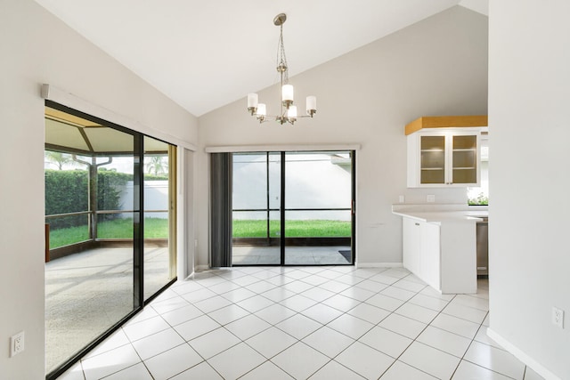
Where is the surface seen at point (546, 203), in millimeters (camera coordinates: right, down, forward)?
(1822, 93, 1799)

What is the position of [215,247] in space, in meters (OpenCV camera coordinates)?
(-1.15, 0.95, 4.23)

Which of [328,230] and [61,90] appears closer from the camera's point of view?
[61,90]

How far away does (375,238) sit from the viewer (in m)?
4.20

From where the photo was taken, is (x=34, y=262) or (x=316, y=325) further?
(x=316, y=325)

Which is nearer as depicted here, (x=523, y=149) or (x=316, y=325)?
(x=523, y=149)

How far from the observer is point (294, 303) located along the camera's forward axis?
9.60 ft

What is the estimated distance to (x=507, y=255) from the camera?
83.8 inches

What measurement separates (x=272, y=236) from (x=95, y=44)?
3.29 m

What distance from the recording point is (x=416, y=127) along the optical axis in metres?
3.80

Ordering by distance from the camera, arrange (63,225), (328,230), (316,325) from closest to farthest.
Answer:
(63,225), (316,325), (328,230)

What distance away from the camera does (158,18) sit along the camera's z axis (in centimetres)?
206

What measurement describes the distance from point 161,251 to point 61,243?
1826mm

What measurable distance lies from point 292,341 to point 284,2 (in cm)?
312

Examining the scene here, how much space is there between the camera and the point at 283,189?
14.0 feet

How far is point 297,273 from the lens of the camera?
13.0ft

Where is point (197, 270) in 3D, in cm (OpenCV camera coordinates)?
(-142, 130, 417)

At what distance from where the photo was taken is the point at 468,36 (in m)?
4.06

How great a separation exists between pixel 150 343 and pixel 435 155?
4244mm

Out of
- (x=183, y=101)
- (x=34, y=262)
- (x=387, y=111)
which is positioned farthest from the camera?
(x=387, y=111)

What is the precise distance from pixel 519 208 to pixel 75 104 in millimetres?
3384

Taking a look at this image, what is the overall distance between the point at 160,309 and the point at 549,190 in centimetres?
360

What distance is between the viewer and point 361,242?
4195 mm
